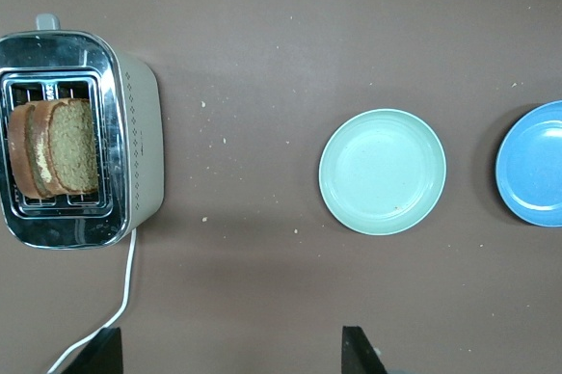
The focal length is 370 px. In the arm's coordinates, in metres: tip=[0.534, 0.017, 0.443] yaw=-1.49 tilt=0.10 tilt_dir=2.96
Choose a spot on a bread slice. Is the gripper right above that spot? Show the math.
Bread slice: pixel (25, 170)
Spot straight below the gripper: (257, 179)
Offset right in the picture ≈ -0.233 m
Offset up in the picture ≈ 0.048 m
Picture right, in the arm's axes = (cos(yaw), sin(yaw)) = (cos(-1.49), sin(-1.49)) = (0.081, -0.997)
Picture up, in the arm's axes = (-sin(yaw), cos(yaw)) = (0.997, 0.081)
Move = offset right * picture right + offset up * picture up = -0.233 * (0.081, -0.997) + 0.048 * (0.997, 0.081) = (0.029, 0.236) m
Target = tip + move = (0.534, 0.017) + (0.029, 0.236) = (0.563, 0.253) m
Distance to move = sqrt(0.029^2 + 0.236^2) = 0.238 m
Lined up (within 0.02 m)? 0.238 >= 0.02, so no
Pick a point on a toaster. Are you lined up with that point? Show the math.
Toaster: pixel (48, 63)
Spot straight below the gripper: (257, 179)
Offset right in the picture ≈ -0.221 m
Offset up in the picture ≈ 0.159 m
Picture right, in the arm's axes = (cos(yaw), sin(yaw)) = (cos(-1.49), sin(-1.49)) = (0.081, -0.997)
Picture up, in the arm's axes = (-sin(yaw), cos(yaw)) = (0.997, 0.081)
Move = offset right * picture right + offset up * picture up = -0.221 * (0.081, -0.997) + 0.159 * (0.997, 0.081) = (0.141, 0.233) m
Target = tip + move = (0.534, 0.017) + (0.141, 0.233) = (0.675, 0.250) m
Distance to move = sqrt(0.141^2 + 0.233^2) = 0.272 m
Lined up (within 0.02 m)? 0.272 >= 0.02, so no
